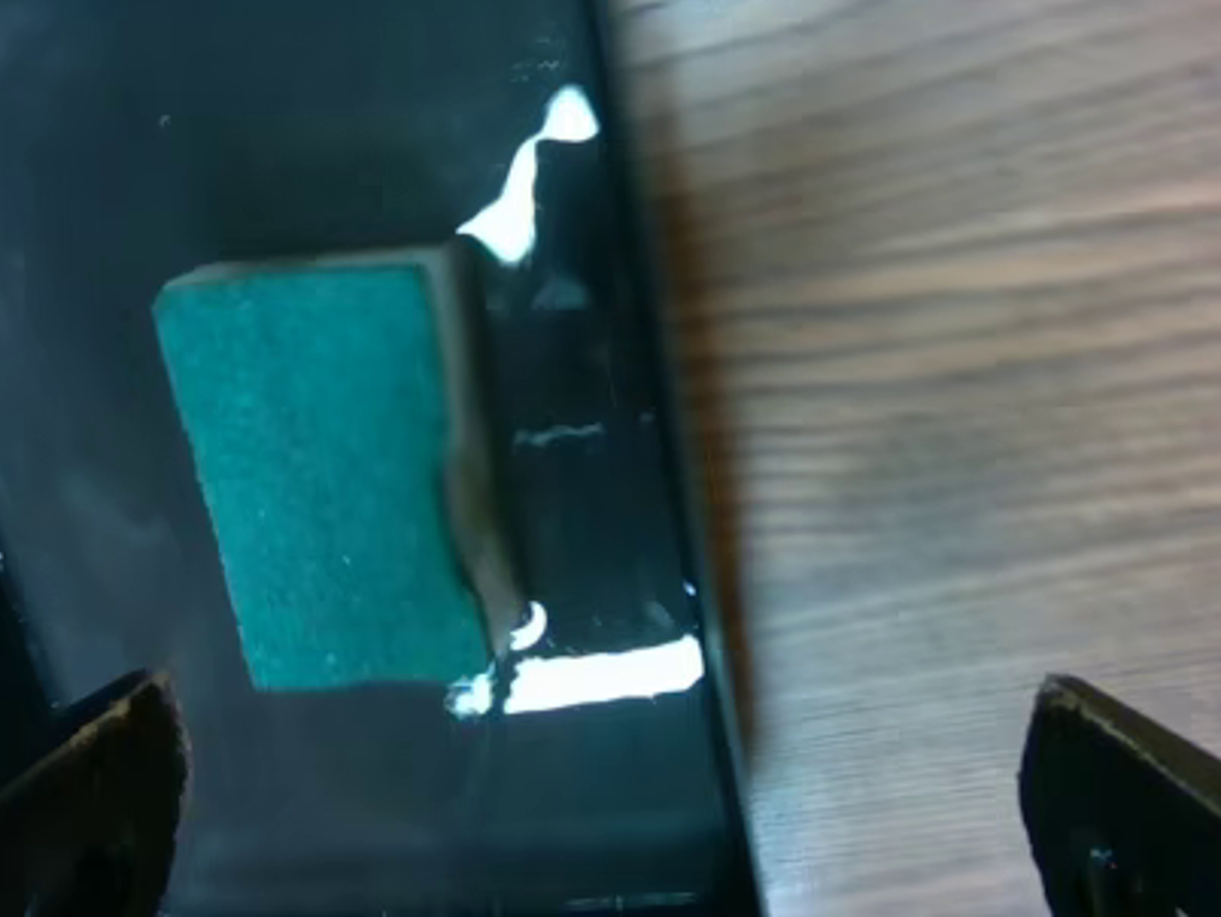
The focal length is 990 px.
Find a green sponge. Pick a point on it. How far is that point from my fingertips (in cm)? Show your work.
Where the fingertips would meet: pixel (596, 728), depth ~ 9.5 cm
Green sponge: pixel (314, 350), depth ~ 19.0 cm
Ahead = object depth - fingertip depth = 19.0 - 9.5 = 9.5 cm
Right of the fingertips ~ -5.5 cm
Down from the fingertips ~ -3.8 cm
Distance = sqrt(ahead**2 + right**2 + down**2) = sqrt(9.5**2 + (-5.5)**2 + (-3.8)**2) = 11.6 cm
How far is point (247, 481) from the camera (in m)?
0.200
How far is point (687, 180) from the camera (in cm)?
20.3
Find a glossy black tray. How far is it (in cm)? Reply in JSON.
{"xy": [116, 56], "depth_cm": 20.4}
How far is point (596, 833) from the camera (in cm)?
25.7
